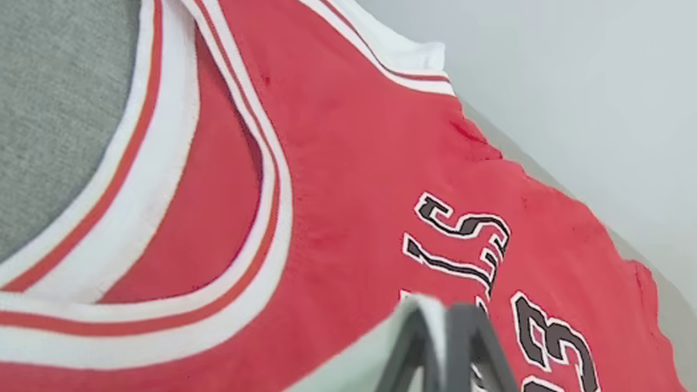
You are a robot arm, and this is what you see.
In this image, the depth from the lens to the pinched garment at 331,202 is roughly 28.6 centimeters.
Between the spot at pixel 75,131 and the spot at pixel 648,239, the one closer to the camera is the spot at pixel 75,131.
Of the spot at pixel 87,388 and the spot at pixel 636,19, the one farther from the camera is the spot at pixel 636,19.
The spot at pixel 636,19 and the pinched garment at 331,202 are 43.2 centimeters apart.
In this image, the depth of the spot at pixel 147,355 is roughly 18.5 centimeters.
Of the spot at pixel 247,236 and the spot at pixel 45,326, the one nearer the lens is the spot at pixel 45,326.
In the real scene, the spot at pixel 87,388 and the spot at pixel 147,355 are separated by 2.0 centimeters, point to point.
